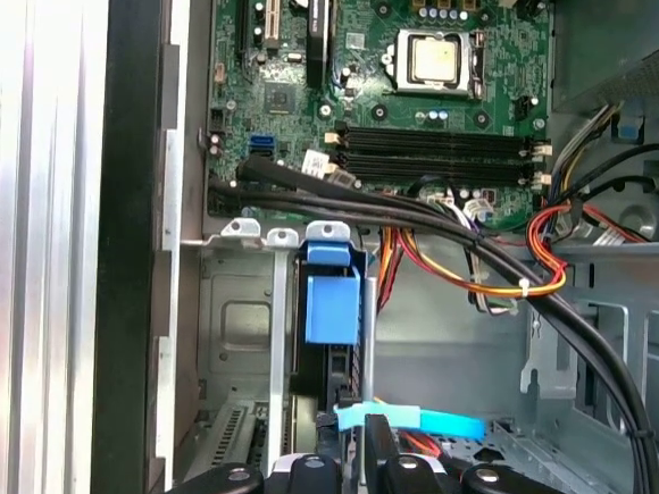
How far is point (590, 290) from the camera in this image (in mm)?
278

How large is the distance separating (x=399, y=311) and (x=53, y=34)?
325mm

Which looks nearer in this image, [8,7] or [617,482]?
[617,482]

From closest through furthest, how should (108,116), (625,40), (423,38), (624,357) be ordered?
(108,116) < (624,357) < (625,40) < (423,38)

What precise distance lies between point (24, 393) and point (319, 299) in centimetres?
27.4

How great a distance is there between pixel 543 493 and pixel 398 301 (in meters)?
0.241

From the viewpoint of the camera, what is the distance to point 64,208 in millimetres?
322

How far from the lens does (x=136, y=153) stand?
0.156m

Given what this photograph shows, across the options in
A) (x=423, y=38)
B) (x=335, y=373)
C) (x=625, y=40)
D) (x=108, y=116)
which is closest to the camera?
(x=108, y=116)

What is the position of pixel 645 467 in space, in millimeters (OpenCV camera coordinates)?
(146, 102, 204)

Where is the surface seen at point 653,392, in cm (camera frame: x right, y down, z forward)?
(20.4, 9.2, 28.0)

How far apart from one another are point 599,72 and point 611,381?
195 millimetres

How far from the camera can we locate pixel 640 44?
255 mm

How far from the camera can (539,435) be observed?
0.323m

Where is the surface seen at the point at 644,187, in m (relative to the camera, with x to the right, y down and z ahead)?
(0.242, -0.045, 0.345)

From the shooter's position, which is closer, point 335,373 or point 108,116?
point 108,116

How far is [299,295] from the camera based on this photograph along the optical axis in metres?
0.182

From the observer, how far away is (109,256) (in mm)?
155

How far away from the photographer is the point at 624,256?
0.248 m

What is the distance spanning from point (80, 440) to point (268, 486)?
0.928ft

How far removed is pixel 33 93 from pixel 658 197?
0.474m

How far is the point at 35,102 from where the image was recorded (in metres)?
0.322

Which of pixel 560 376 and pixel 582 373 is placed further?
pixel 582 373
